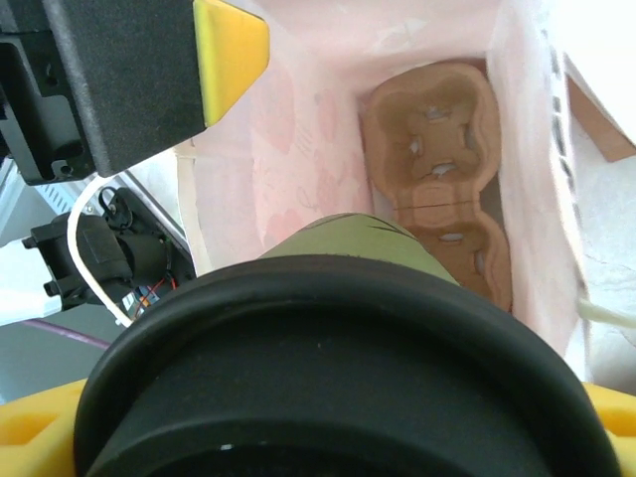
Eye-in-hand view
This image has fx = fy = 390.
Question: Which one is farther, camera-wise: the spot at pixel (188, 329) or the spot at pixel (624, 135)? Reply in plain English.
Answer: The farther one is the spot at pixel (624, 135).

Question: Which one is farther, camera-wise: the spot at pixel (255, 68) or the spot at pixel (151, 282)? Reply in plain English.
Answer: The farther one is the spot at pixel (151, 282).

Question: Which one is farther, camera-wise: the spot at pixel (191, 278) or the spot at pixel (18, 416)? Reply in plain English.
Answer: The farther one is the spot at pixel (191, 278).

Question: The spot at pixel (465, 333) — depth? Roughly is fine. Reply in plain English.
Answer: Approximately 0.06 metres.

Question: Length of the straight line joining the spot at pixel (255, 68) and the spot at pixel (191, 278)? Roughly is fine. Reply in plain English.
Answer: 0.37 metres or so.

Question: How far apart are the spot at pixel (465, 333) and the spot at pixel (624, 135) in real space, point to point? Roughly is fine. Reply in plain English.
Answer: About 0.28 metres apart.

